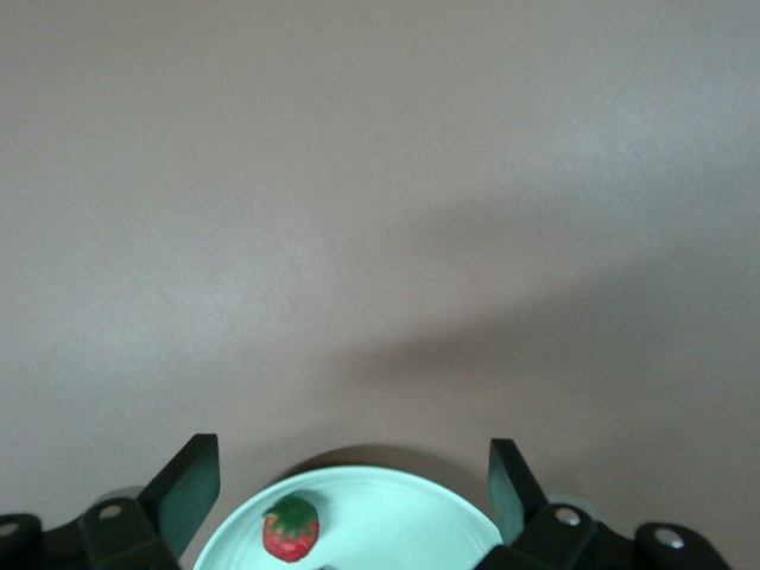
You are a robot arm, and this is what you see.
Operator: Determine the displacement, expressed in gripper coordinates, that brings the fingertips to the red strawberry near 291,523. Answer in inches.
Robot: Go 1.5 in to the left, 2.6 in down and 2.7 in forward.
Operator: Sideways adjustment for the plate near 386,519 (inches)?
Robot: Estimate: 0.5 in to the right.
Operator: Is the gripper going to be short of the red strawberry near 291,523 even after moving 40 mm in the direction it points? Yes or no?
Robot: yes
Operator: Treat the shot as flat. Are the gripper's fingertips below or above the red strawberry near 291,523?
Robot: The gripper's fingertips appear above the red strawberry near 291,523 in the shot.
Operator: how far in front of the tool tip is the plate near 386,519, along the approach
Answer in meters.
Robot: Looks like 0.096 m.
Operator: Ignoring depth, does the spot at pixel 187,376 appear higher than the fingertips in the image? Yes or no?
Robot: Yes.
